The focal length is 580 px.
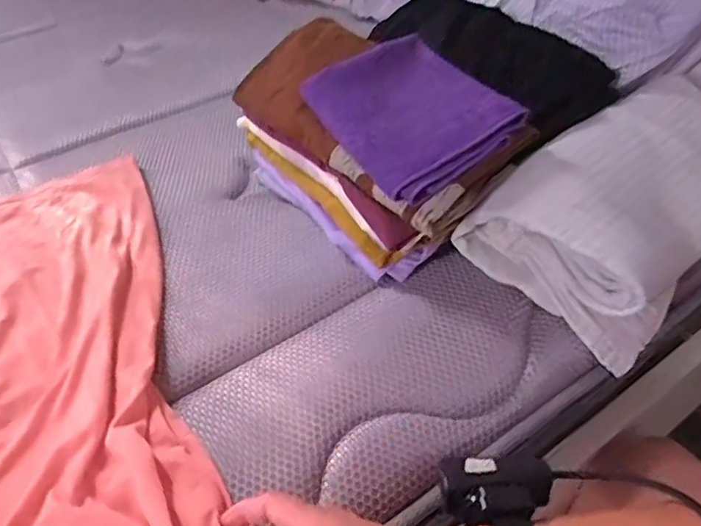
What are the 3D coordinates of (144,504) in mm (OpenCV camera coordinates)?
(-133, 157, 376)

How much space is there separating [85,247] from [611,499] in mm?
514

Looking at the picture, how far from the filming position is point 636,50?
0.53m

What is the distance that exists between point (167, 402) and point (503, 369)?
0.904 ft

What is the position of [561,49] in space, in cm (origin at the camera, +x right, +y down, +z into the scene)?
(20.9, -21.1, 57.7)

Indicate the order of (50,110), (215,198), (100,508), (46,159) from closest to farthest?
1. (100,508)
2. (215,198)
3. (46,159)
4. (50,110)

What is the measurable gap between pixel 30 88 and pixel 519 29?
69.2cm

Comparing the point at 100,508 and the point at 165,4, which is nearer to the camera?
the point at 100,508

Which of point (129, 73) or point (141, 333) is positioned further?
point (129, 73)

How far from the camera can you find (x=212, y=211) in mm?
641

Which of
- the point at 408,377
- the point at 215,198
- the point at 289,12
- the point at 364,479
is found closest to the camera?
the point at 364,479

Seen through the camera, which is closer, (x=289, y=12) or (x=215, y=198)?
(x=215, y=198)

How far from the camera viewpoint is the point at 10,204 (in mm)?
638

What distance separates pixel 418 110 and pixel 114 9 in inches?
31.51

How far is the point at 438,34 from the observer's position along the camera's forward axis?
0.68 m

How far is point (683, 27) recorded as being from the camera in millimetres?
528

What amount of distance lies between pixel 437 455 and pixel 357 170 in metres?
0.24

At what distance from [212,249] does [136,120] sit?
302 millimetres

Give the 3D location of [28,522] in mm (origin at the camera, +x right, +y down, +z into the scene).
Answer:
(-206, 166, 371)

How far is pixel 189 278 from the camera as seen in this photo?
1.826ft

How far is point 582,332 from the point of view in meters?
0.48

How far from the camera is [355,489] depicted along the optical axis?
412 mm

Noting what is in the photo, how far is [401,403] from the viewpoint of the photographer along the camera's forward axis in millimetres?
458
